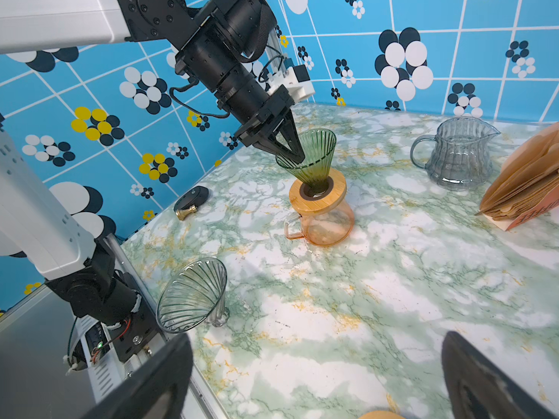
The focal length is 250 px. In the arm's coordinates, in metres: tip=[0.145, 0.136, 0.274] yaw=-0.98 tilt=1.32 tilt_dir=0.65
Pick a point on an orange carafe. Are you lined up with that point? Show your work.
Orange carafe: pixel (329, 229)
Spot straight below the gripper: below the picture
Offset right in the picture ≈ -0.034 m
Offset up in the picture ≈ 0.292 m
Picture right, in the arm's axes = (cos(yaw), sin(yaw)) = (cos(-0.98), sin(-0.98)) = (0.557, -0.830)
Picture up, in the arm's axes = (-sin(yaw), cos(yaw)) = (0.830, 0.557)
Move = offset right × picture right + offset up × picture up = -0.034 × (0.557, -0.830) + 0.292 × (0.830, 0.557) = (0.223, 0.191) m
New position = tip + move = (0.145, 0.136) + (0.223, 0.191) = (0.368, 0.327) m
Distance to move = √(0.223² + 0.191²) = 0.294 m
Lined up (within 0.02 m)? 0.294 ≥ 0.02, so no
